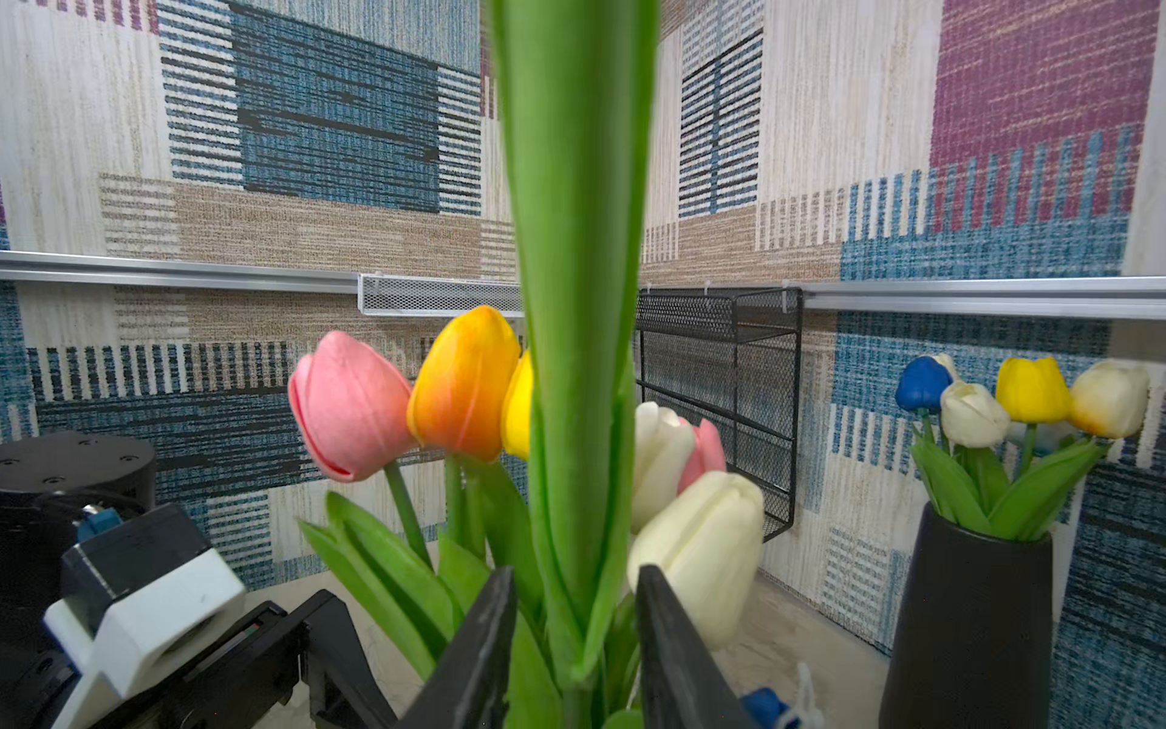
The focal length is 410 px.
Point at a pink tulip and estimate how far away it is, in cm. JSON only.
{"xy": [710, 446], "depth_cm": 17.4}
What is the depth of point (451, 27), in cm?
65.2
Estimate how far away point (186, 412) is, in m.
0.548
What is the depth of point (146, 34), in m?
0.486
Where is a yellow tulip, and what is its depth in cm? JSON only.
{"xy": [1030, 383], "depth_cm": 27.6}
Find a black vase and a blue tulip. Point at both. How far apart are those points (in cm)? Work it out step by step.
Black vase: pixel (973, 633), depth ≈ 29.9 cm
Blue tulip: pixel (925, 381), depth ≈ 31.5 cm
Gap across the image ≈ 17.3 cm
Depth gap = 31.5 - 29.9 = 1.6 cm
Total distance = sqrt(gap across the image^2 + depth gap^2) = sqrt(17.3^2 + 1.6^2) = 17.4 cm
